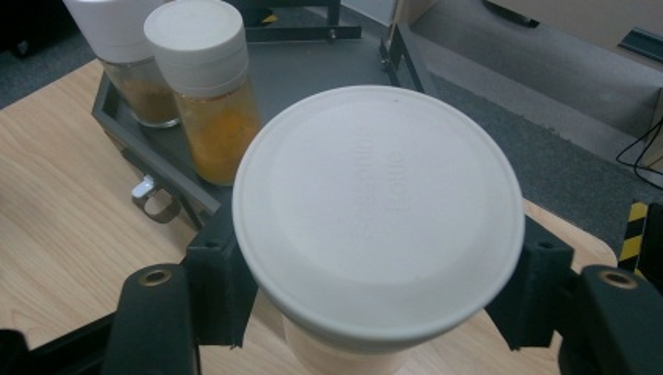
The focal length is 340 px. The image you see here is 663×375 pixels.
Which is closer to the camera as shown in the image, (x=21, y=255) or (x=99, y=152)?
(x=21, y=255)

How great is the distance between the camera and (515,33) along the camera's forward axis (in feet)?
5.58

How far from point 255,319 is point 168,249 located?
125 millimetres

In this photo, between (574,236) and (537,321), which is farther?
(574,236)

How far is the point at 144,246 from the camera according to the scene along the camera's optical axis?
14.44 inches

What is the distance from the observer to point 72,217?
37.9cm

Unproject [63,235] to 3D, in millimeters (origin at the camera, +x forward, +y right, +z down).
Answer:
(367, -291, 52)

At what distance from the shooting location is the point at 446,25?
169.9 centimetres

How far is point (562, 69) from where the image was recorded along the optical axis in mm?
1565

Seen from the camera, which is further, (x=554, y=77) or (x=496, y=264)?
(x=554, y=77)

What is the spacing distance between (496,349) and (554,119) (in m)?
1.34

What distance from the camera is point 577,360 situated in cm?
6.4

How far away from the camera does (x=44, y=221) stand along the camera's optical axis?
37.4 centimetres

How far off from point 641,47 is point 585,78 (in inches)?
18.91

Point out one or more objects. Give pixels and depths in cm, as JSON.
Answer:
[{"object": "red-filled jar", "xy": [379, 211], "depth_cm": 6.7}, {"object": "orange-filled jar", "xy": [207, 86], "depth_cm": 19.6}, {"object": "rack", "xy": [313, 74], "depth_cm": 36.3}, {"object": "brown-filled jar", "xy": [129, 53], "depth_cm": 23.5}]

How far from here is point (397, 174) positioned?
0.07 metres

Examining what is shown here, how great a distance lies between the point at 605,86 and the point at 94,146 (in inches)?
75.97

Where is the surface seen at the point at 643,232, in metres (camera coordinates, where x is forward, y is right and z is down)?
(1.098, 1.015, 0.144)
